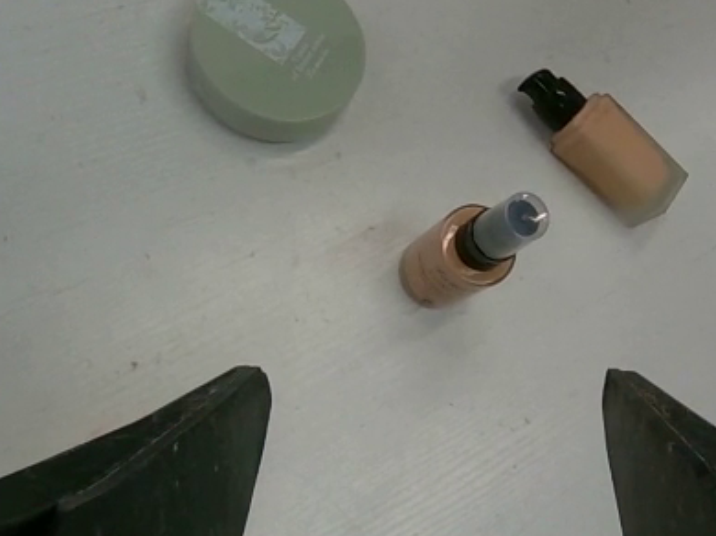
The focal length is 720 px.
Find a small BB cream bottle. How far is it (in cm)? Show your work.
Position in the image: (465, 256)
Opposite edges: (458, 207), (491, 285)
Apparent span = √((491 - 458)² + (285 - 207)²) = 85 px
True span ≈ 3.6 cm
Depth = focal length × true span / apparent span = 720 × 3.6 / 85 = 30.5 cm
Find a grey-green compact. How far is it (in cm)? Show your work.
Position in the image: (278, 44)
Opposite edges: (190, 51), (364, 51)
Apparent span = 364 - 190 = 174 px
True span ≈ 7.6 cm
Depth = focal length × true span / apparent span = 720 × 7.6 / 174 = 31.4 cm
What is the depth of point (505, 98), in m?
0.390
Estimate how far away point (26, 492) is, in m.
0.082
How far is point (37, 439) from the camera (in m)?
0.274
